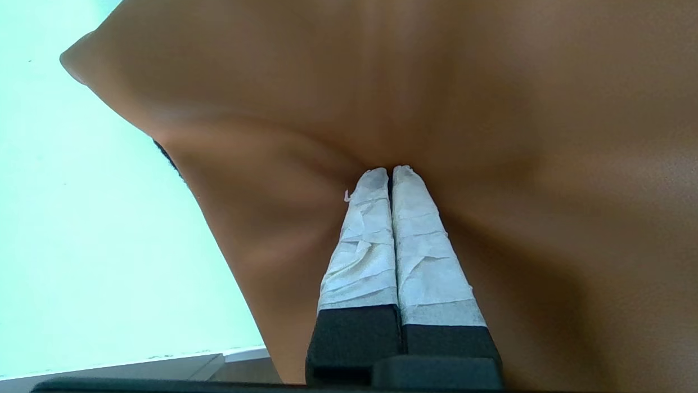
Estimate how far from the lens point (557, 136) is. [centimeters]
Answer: About 15.3 centimeters
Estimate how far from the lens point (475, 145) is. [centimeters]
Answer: About 16.6 centimeters
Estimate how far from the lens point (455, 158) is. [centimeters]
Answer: About 16.4 centimeters
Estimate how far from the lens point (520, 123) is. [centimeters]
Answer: About 15.9 centimeters
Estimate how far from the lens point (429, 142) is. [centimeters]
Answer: About 16.2 centimeters
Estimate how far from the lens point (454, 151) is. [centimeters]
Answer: About 16.4 centimeters
